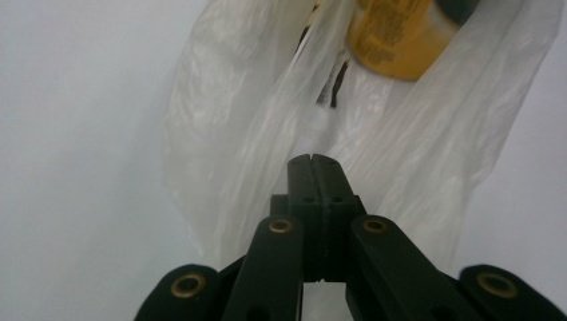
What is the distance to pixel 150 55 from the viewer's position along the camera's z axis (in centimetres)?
17.3

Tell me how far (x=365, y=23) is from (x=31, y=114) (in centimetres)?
18.6

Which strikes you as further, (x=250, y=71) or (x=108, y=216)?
(x=250, y=71)

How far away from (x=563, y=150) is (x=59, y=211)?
0.251 m

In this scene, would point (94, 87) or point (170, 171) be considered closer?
point (170, 171)

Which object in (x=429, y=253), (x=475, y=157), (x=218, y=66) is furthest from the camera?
(x=218, y=66)

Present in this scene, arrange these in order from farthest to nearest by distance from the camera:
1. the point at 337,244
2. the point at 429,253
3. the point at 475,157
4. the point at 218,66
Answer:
the point at 218,66
the point at 475,157
the point at 429,253
the point at 337,244

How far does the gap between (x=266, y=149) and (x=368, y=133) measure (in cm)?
5.3

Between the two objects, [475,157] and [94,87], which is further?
[94,87]

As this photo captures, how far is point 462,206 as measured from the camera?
0.126 metres

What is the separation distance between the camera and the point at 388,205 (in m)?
0.128

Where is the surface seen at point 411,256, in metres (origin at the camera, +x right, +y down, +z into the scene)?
(0.027, 0.020, 0.060)

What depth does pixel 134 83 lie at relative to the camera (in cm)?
16.5

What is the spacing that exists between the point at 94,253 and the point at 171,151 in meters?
0.056

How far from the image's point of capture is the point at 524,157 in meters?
0.146

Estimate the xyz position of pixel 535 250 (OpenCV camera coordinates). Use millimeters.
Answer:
(112, 40, 128)

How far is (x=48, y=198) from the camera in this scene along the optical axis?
13.8 cm

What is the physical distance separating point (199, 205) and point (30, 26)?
174mm

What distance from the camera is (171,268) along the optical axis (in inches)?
4.98

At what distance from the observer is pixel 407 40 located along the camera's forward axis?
0.466ft

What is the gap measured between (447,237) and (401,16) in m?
0.100

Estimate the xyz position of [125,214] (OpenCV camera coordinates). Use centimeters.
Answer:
(-7.4, 2.5, 13.5)

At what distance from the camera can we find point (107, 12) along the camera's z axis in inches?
7.37
